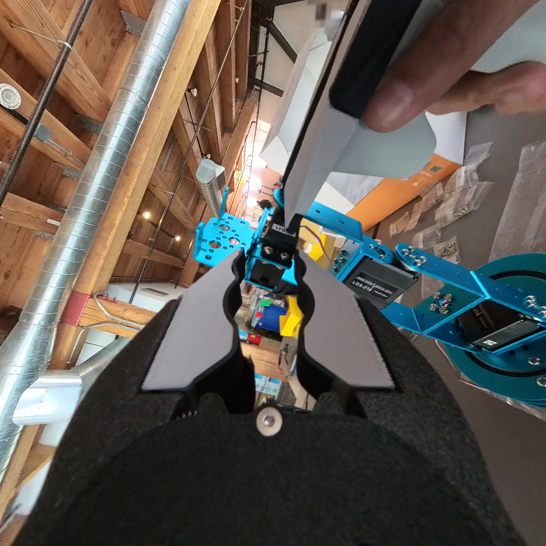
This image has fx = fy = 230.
How much distance separates the camera from point (10, 311)? Round it. Reply in plain English. Answer: Roughly 89 inches.
What distance is point (146, 441) from the camera at? Round it. Reply in plain English. Answer: It's roughly 2 inches from the lens.
whats closer to the camera point (154, 514) or point (53, 162)
Reply in plain English. Answer: Should be point (154, 514).
Please tell me the depth of point (211, 65) as seen from the camera. Round it. Reply in plain English. Answer: Point (211, 65) sits about 169 inches away.
Distance of point (489, 434) from the lens? Round it. Reply in plain English. Answer: Point (489, 434) sits about 9 inches away.
Check whether the distance from the camera to point (146, 483) is below 3 inches. (yes/no) Answer: yes
Any idea how far point (10, 311) is from point (154, 514)? Round it. Reply in plain English. Answer: I'd say 135 inches.
Roughly how far is point (146, 441) from point (53, 162) in the actual scene? Round it. Reply in plain English. Answer: I get 129 inches.
